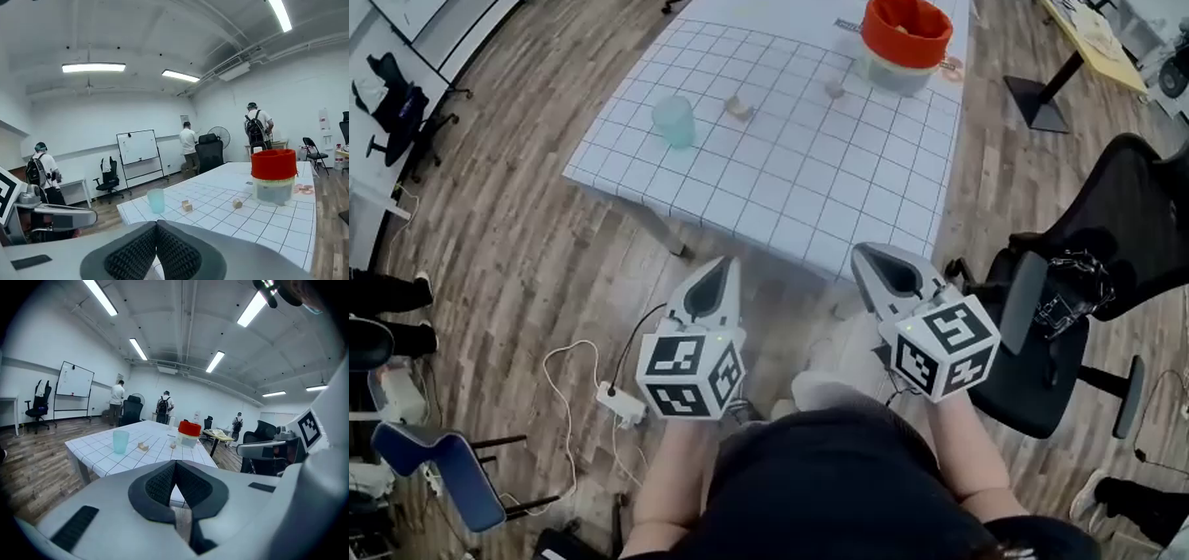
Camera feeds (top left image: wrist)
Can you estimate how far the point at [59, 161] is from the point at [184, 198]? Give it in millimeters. 3511 mm
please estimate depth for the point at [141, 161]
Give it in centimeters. 364 cm
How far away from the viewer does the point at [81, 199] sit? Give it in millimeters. 2434 mm
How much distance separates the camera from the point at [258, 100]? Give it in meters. 3.29 m
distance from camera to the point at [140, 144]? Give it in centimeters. 351 cm
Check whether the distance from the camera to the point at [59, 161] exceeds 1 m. yep
